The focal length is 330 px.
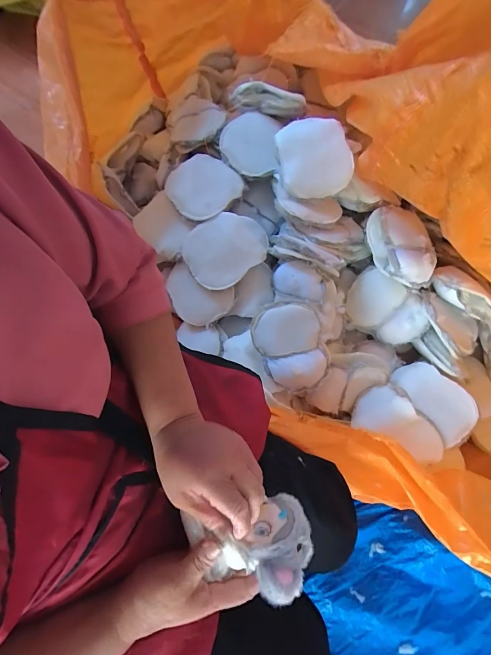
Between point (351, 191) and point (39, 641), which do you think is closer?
point (39, 641)

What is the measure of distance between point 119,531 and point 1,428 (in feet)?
0.650

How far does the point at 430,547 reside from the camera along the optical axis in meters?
0.660

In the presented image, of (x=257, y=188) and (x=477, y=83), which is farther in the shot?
(x=257, y=188)

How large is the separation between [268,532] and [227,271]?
0.495 m

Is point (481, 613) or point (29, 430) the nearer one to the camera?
point (29, 430)

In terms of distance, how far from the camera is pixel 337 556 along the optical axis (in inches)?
17.18

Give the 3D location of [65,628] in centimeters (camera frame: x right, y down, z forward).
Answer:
(-16.6, 27.7, 30.6)

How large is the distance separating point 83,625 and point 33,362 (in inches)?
10.53

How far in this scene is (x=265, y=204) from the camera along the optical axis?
30.54 inches

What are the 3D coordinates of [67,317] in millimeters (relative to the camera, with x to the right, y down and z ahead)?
(-130, -7, 241)

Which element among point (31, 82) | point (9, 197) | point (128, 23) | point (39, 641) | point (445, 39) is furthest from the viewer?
point (31, 82)

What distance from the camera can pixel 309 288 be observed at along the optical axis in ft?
2.190

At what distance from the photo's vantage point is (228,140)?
724mm

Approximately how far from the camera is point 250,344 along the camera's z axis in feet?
2.272

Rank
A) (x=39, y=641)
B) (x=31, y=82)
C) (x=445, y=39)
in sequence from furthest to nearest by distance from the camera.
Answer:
(x=31, y=82) → (x=445, y=39) → (x=39, y=641)

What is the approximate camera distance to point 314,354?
0.653m

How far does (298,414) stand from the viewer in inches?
25.30

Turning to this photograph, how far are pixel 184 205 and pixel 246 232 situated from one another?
142mm

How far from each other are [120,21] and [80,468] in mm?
786

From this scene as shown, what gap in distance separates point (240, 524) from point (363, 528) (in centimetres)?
54.0

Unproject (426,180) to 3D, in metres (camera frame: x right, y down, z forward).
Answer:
(0.229, -0.186, 0.421)

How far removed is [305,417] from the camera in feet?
2.105
